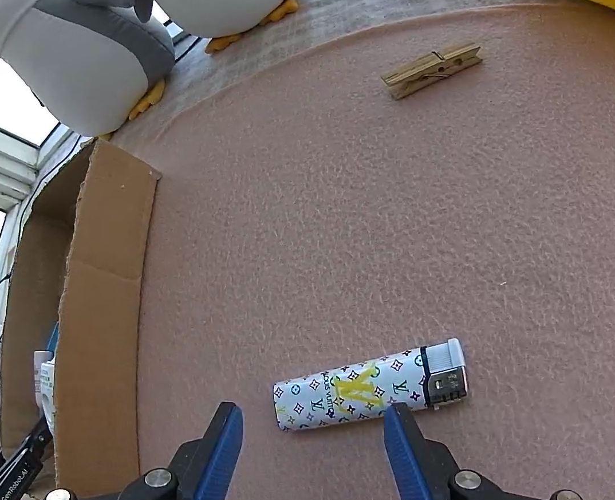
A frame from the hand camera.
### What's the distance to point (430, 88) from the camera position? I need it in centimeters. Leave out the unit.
17.3

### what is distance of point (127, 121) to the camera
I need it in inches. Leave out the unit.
14.5

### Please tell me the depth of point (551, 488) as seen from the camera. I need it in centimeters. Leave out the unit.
8.4

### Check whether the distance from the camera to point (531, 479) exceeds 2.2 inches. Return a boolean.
True

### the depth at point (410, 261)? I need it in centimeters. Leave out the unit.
14.6

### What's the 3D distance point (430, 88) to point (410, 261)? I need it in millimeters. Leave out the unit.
102

